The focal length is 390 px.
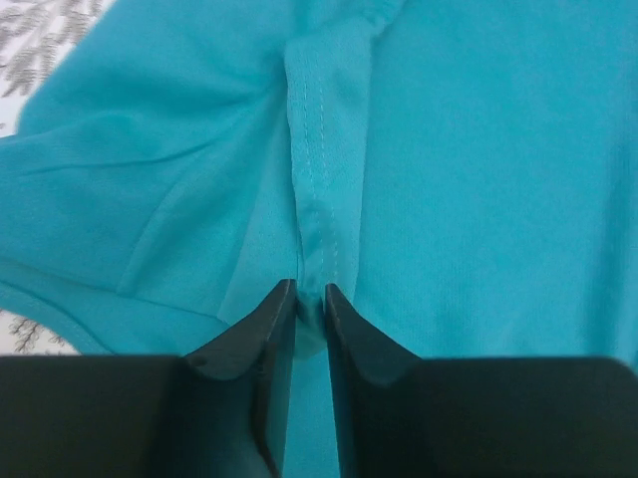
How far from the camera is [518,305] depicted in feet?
0.649

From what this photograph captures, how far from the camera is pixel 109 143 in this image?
0.171 meters

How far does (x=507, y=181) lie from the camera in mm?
195

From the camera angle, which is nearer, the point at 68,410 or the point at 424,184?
the point at 68,410

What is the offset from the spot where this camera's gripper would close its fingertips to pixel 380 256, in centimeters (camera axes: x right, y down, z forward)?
(3.5, -1.1, 4.3)

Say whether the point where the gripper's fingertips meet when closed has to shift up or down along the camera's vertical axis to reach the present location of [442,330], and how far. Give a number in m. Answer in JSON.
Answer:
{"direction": "down", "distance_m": 0.026}

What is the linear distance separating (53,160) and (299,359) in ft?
0.463

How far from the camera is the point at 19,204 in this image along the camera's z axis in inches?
6.59

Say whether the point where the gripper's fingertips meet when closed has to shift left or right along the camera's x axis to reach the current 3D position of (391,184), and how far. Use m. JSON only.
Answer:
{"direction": "right", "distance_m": 0.040}

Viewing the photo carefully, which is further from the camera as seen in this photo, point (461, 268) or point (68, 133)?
point (461, 268)

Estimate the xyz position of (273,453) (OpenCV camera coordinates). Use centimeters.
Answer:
(-0.8, 4.3, 7.9)

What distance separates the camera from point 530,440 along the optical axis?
0.095 feet

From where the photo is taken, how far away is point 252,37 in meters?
0.176

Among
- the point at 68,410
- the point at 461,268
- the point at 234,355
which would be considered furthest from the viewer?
the point at 461,268

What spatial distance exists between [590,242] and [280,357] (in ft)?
0.616

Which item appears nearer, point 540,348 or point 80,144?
point 80,144

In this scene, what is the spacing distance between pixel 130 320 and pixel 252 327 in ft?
0.358

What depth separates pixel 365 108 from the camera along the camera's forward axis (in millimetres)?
179

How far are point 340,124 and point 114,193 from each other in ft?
0.344

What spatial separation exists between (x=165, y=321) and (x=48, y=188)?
7.7cm

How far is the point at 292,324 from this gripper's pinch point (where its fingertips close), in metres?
0.021

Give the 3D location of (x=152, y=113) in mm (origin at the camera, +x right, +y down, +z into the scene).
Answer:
(-71, -58, 174)

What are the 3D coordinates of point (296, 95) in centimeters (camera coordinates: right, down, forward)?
(-0.6, -6.3, 16.6)

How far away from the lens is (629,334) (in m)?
0.203

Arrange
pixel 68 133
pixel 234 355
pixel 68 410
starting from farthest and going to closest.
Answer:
1. pixel 68 133
2. pixel 234 355
3. pixel 68 410

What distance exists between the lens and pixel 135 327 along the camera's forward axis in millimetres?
179

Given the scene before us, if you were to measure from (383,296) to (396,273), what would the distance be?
0.043 feet
